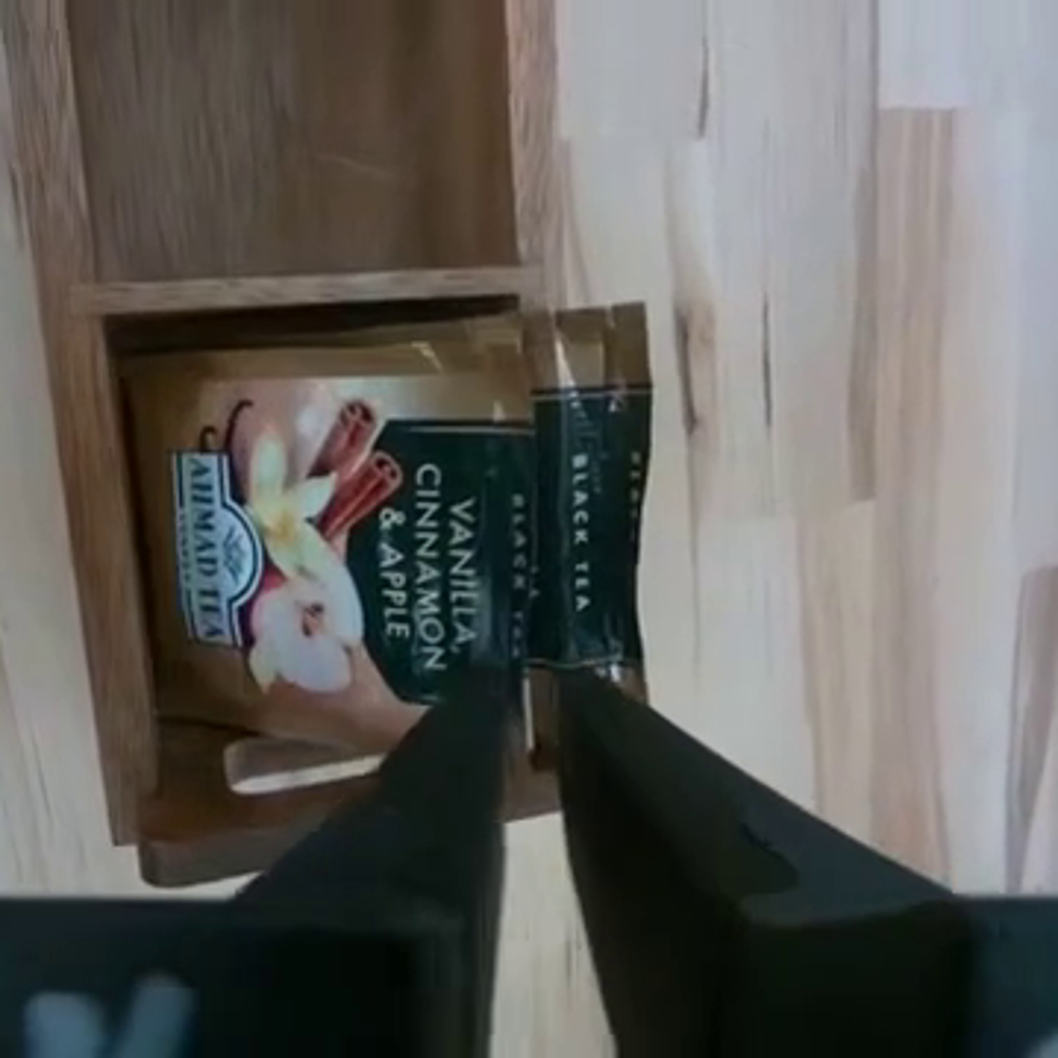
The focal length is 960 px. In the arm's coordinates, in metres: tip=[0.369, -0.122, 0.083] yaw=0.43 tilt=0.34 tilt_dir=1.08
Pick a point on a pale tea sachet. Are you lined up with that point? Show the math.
Pale tea sachet: at (333, 559)
Spot straight below the gripper: (448, 624)
Offset right in the picture ≈ -0.016 m
Offset up in the picture ≈ 0.008 m
Picture right, in the arm's axes = (cos(yaw), sin(yaw)) = (cos(0.43), sin(0.43)) = (0.909, 0.417)
Picture up, in the arm's axes = (-sin(yaw), cos(yaw)) = (-0.417, 0.909)
Move = offset right × picture right + offset up × picture up = -0.016 × (0.909, 0.417) + 0.008 × (-0.417, 0.909) = (-0.018, 0.001) m
Goal = tip + move = (0.369, -0.122) + (-0.018, 0.001) = (0.351, -0.121) m
Distance to move = √((-0.018)² + 0.001²) = 0.018 m
Lined up (within 0.02 m)? 0.018 < 0.02, so yes
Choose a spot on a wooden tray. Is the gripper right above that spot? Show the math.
Wooden tray: at (98, 501)
Spot straight below the gripper: (448, 624)
Offset right in the picture ≈ -0.049 m
Offset up in the picture ≈ 0.018 m
Picture right, in the arm's axes = (cos(yaw), sin(yaw)) = (cos(0.43), sin(0.43)) = (0.909, 0.417)
Picture up, in the arm's axes = (-sin(yaw), cos(yaw)) = (-0.417, 0.909)
Move = offset right × picture right + offset up × picture up = -0.049 × (0.909, 0.417) + 0.018 × (-0.417, 0.909) = (-0.052, -0.004) m
Goal = tip + move = (0.369, -0.122) + (-0.052, -0.004) = (0.317, -0.126) m
Distance to move = √((-0.052)² + (-0.004)²) = 0.052 m
Lined up (within 0.02 m)? 0.052 ≥ 0.02, so no
